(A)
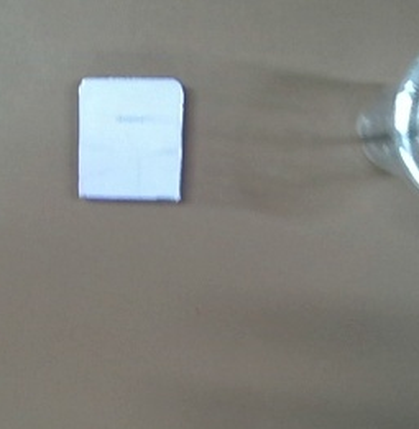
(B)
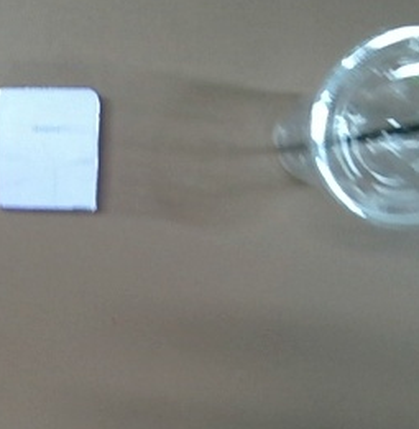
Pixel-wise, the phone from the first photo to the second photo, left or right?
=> Left
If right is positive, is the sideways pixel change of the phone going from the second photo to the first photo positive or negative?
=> Positive
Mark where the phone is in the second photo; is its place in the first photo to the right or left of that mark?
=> Right
